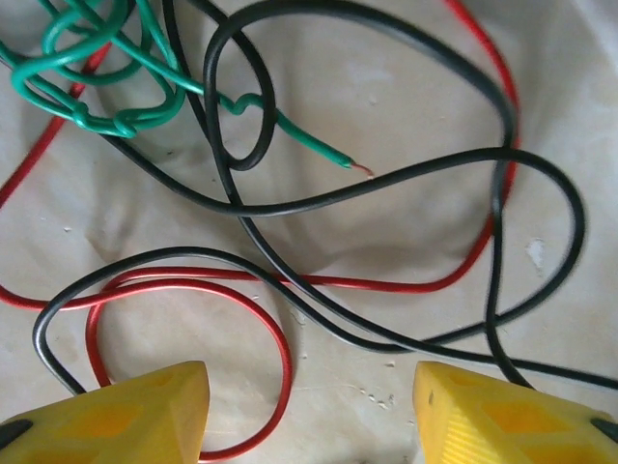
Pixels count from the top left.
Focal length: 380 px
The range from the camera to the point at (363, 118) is 11.9 cm.
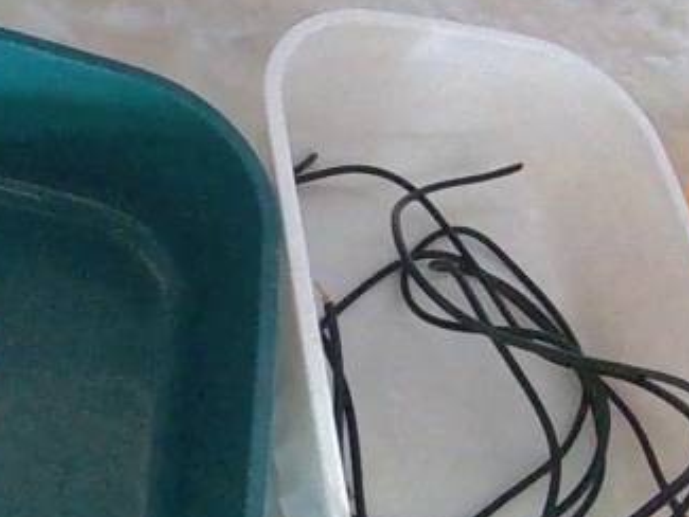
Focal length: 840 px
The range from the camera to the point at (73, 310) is 26.7 cm.
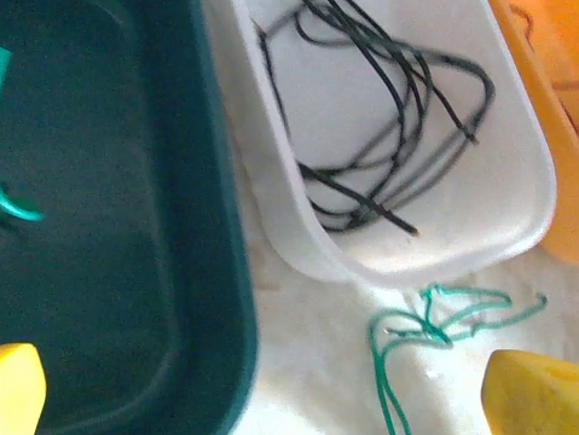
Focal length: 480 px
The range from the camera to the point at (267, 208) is 22.9 cm.
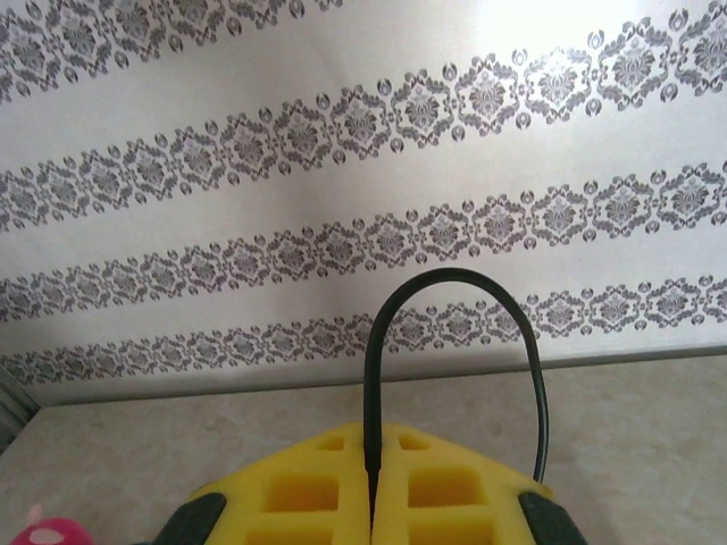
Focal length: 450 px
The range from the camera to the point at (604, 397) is 50.4 cm.
